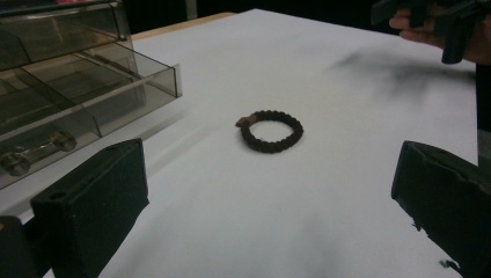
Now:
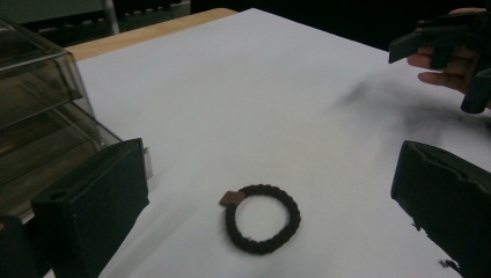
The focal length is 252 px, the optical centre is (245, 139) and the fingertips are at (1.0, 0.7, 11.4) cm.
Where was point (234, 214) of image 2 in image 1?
[248, 127]
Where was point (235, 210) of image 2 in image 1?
[249, 127]
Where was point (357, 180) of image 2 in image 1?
[352, 111]
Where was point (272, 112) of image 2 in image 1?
[276, 72]
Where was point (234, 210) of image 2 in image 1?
[248, 127]
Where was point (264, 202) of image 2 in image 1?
[273, 124]
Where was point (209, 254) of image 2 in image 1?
[229, 153]
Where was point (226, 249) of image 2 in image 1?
[242, 150]
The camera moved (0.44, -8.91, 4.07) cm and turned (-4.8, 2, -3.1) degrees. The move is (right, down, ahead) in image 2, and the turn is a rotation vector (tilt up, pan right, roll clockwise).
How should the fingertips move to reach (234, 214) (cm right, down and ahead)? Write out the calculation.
In image 1: (248, 127)
Lens distortion: small
With the camera's turn undone = (248, 127) rotated by (4.8, -2, 3.1) degrees = (240, 106)
Parallax in y = 106 - 214 = -108 px
Pixels from centre = 106 - 139 = -33 px
Depth = (focal length * move down - pixels from centre * move ahead) / parallax = (252 * (-8.91) - (-33) * 4.07) / (-108) = (-2245.32 - (-134.31)) / (-108) = -2111.01 / (-108) = 19.5 cm
Right of the camera = (x - centre x) * depth / focal length = (234 - 245) * 19.5 / 252 = -0.9 cm
Down from the camera = (y - centre y) * depth / focal length = (214 - 139) * 19.5 / 252 = 5.8 cm
Offset = (right, down, depth) - fingertips = (-0.9, 5.8, 19.5) - (1.0, 0.7, 11.4) = (-1.9, 5.1, 8.1) cm
Between the fingers? no
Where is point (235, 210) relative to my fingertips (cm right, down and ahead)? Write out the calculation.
In image 1: (249, 127)
Lens distortion: small
With the camera's turn undone = (249, 127) rotated by (4.8, -2, 3.1) degrees = (241, 106)
Parallax in y = 106 - 210 = -104 px
Pixels from centre = 106 - 139 = -33 px
Depth = (focal length * move down - pixels from centre * move ahead) / parallax = (252 * (-8.91) - (-33) * 4.07) / (-104) = (-2245.32 - (-134.31)) / (-104) = -2111.01 / (-104) = 20.3 cm
Right of the camera = (x - centre x) * depth / focal length = (235 - 245) * 20.3 / 252 = -0.8 cm
Down from the camera = (y - centre y) * depth / focal length = (210 - 139) * 20.3 / 252 = 5.7 cm
Offset = (right, down, depth) - fingertips = (-0.8, 5.7, 20.3) - (1.0, 0.7, 11.4) = (-1.8, 5.0, 8.9) cm
Between the fingers? no
